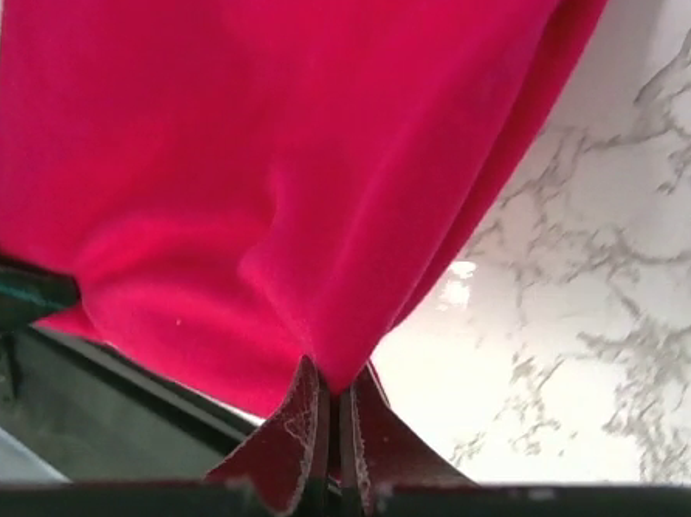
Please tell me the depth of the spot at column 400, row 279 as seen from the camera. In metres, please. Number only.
0.143
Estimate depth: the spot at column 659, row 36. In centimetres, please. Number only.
16.5
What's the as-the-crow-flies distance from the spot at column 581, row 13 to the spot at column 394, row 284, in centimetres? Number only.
9.1
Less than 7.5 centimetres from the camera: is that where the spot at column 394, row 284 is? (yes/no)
no
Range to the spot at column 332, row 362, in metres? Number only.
0.129
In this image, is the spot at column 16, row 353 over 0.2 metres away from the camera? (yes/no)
yes
